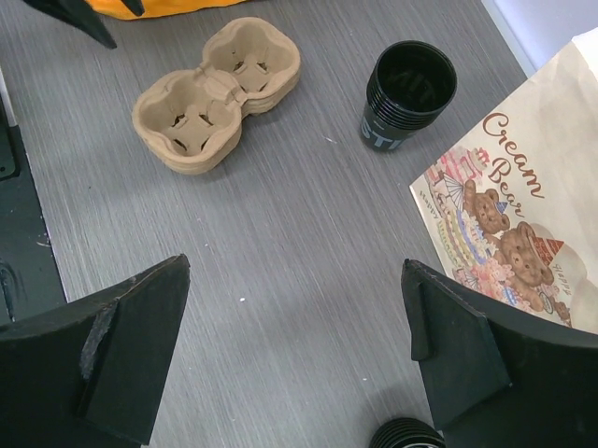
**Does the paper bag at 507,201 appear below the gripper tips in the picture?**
No.

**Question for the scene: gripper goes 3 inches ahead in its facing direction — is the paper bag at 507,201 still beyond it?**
yes

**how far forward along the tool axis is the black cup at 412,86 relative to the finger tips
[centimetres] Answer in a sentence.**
The fingertips would draw level with the black cup at 412,86 after a forward move of 33.5 centimetres.

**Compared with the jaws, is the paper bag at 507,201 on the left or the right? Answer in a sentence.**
To bring the tool in line with the paper bag at 507,201, nudge it right.

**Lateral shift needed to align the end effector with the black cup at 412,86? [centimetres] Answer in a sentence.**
The lateral offset of the black cup at 412,86 from the gripper fingertips is 13.9 centimetres to the right.

